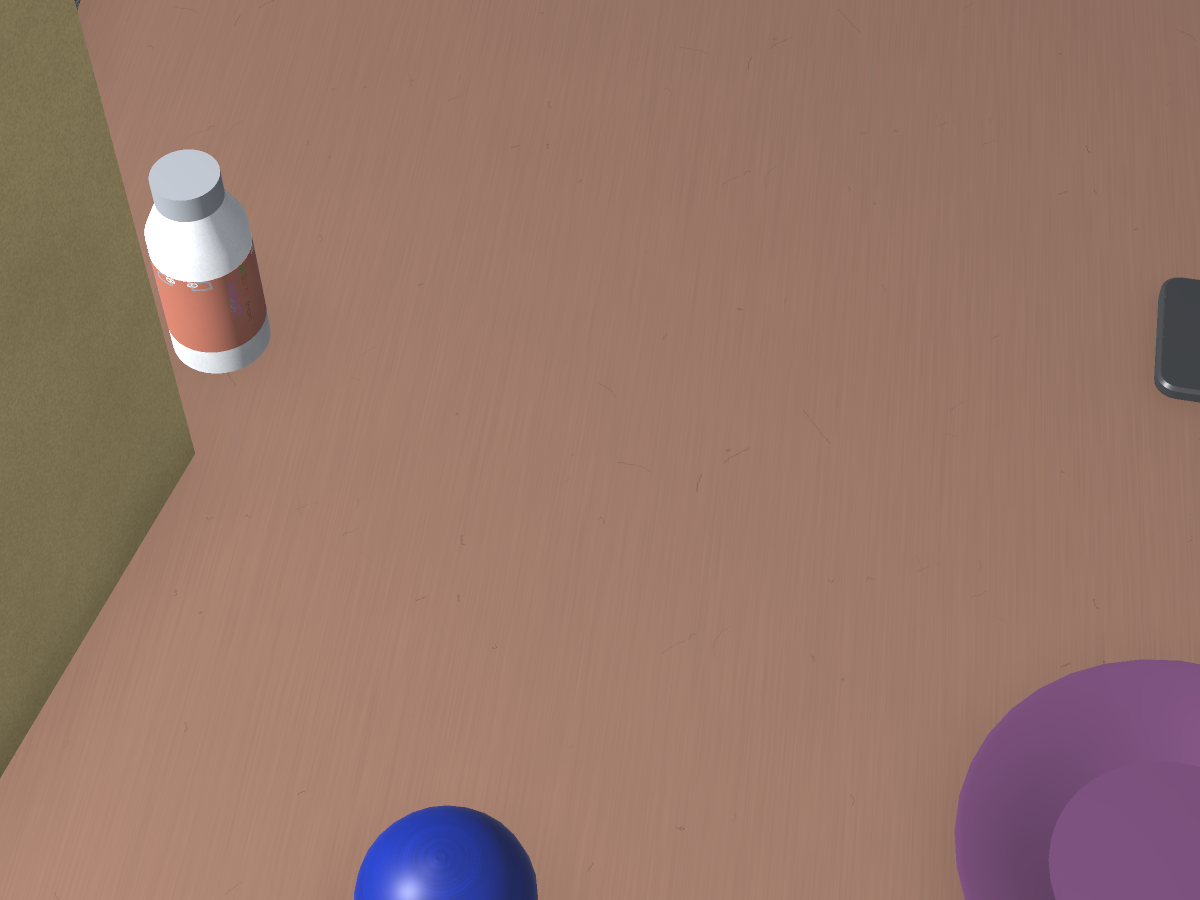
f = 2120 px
depth at the bottle at x=205, y=265	90.6 cm
pixel x=130, y=173 distance to camera	103.9 cm
pixel x=481, y=191 compared to pixel x=1045, y=878, nearer	pixel x=1045, y=878
nearer item, pixel x=8, y=510 vs pixel x=428, y=157	pixel x=8, y=510
camera-to-pixel x=495, y=854 distance	75.2 cm
pixel x=73, y=543 z-depth	84.4 cm
